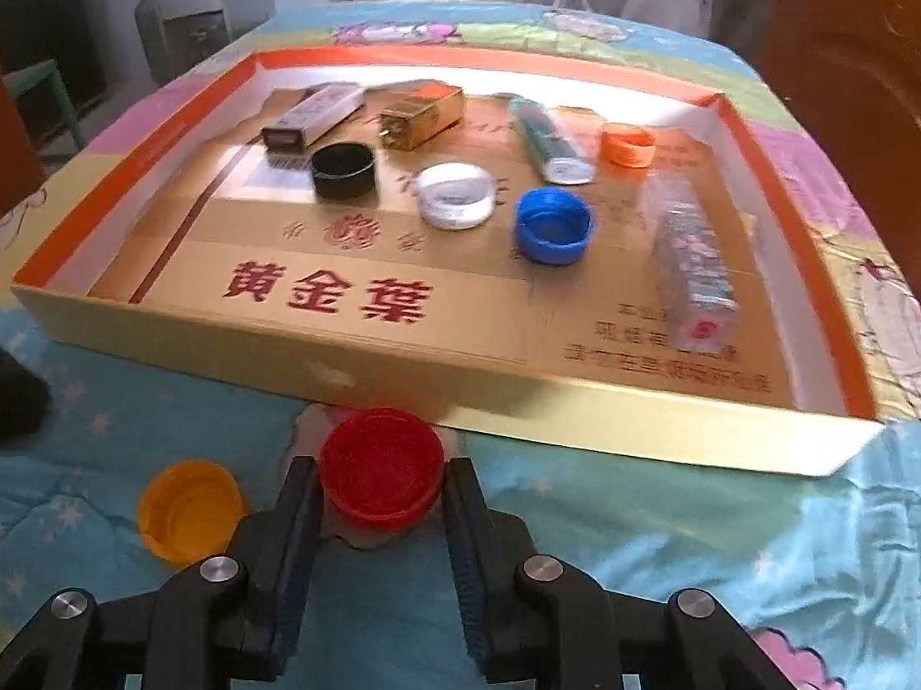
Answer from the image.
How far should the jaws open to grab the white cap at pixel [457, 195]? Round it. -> 3cm
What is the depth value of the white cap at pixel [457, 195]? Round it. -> 19cm
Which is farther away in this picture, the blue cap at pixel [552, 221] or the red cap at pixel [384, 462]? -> The blue cap
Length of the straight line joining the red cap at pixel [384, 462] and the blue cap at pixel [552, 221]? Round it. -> 12cm
